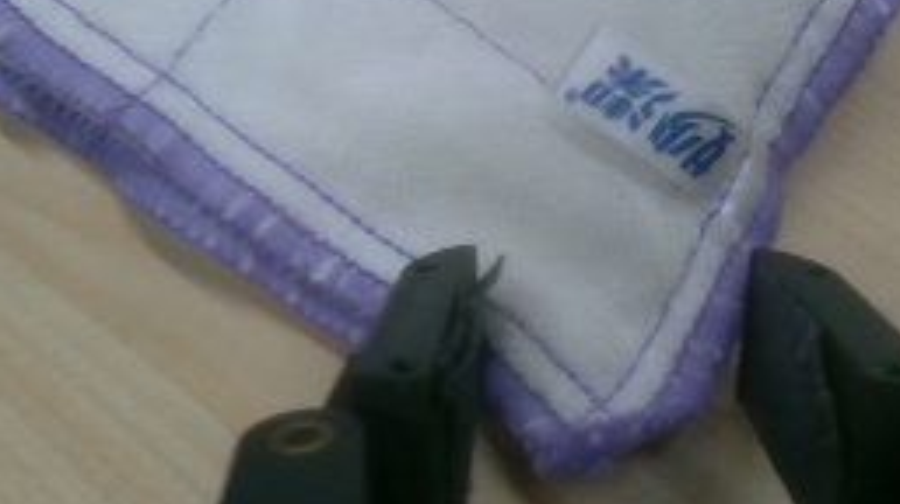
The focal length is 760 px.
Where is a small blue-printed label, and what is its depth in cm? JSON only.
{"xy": [628, 96], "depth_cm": 11.8}
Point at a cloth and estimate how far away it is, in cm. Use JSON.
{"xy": [390, 47], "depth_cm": 12.6}
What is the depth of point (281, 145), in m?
0.120
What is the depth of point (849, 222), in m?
0.121
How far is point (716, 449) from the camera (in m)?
0.108
